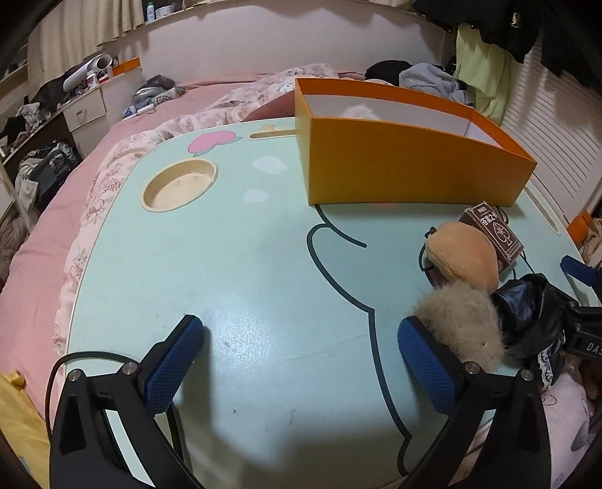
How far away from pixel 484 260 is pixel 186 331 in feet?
0.52

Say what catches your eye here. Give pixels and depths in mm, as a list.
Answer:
- grey-beige fur puff (459, 324): 79 mm
- orange box (414, 166): 139 mm
- brown card deck (493, 233): 128 mm
- mint-green lap table (263, 263): 136 mm
- tan plush ball (463, 256): 105 mm

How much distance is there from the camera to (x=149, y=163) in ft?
0.71

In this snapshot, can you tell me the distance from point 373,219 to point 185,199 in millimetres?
151

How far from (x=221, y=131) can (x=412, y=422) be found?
33.0 centimetres

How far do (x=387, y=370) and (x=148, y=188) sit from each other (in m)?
0.25

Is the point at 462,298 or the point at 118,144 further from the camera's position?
the point at 118,144

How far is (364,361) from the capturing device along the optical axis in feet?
0.34

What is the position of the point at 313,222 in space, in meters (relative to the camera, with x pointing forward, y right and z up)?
(0.156, 0.010, 0.020)

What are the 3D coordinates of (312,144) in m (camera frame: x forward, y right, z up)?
(0.126, 0.007, 0.063)

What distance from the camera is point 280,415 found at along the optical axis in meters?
0.09

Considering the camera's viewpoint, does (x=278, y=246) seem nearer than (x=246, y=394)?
No

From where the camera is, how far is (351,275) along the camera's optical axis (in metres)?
0.13

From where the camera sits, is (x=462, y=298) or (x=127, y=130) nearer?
(x=462, y=298)

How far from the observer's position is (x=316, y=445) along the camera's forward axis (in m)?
0.08

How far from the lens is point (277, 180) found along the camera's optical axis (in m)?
0.18

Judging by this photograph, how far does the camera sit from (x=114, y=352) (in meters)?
0.10

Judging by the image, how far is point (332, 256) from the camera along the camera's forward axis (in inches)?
5.50
